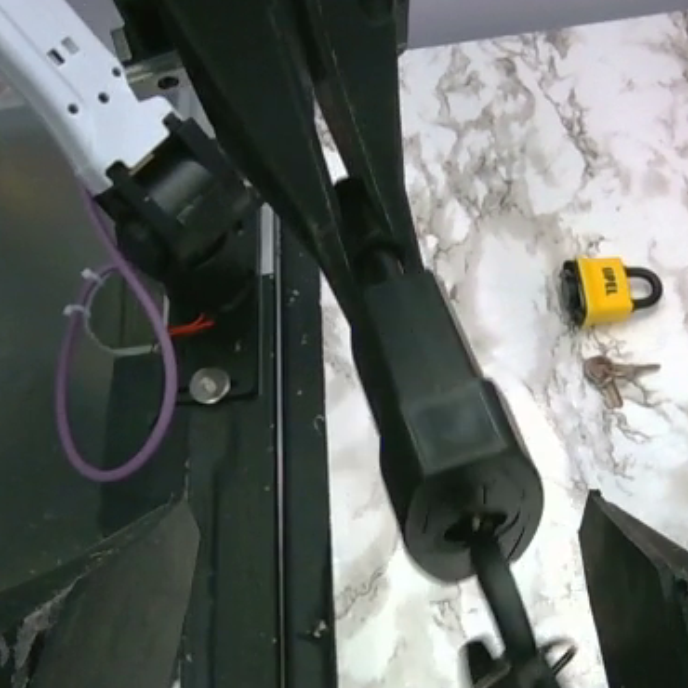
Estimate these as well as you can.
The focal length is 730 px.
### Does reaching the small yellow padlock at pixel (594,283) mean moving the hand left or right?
Right

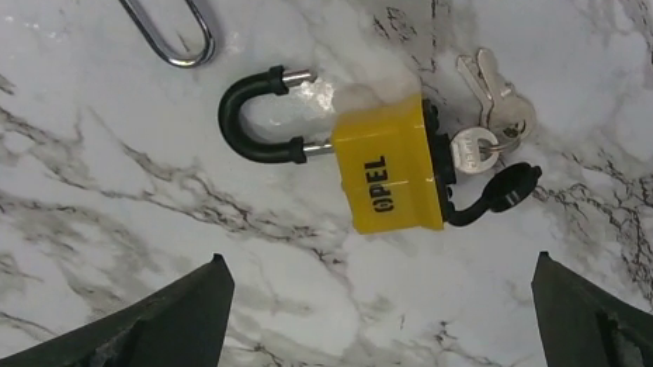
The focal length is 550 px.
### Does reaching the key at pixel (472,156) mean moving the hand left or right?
Right

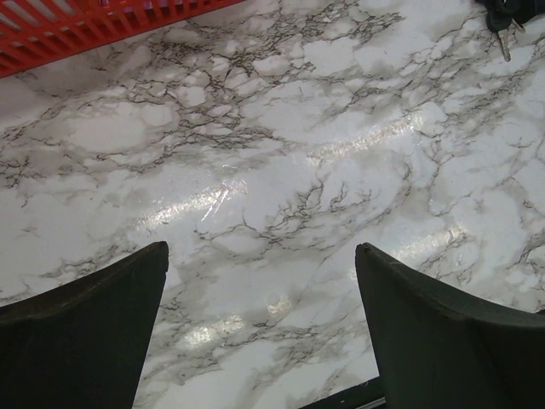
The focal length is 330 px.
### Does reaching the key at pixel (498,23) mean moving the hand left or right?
Right

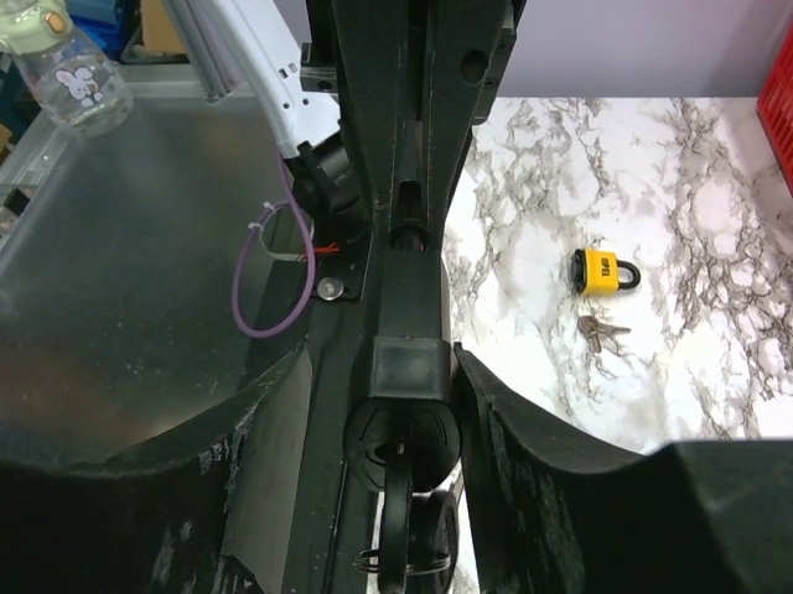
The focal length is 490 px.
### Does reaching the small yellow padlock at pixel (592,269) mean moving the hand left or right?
Right

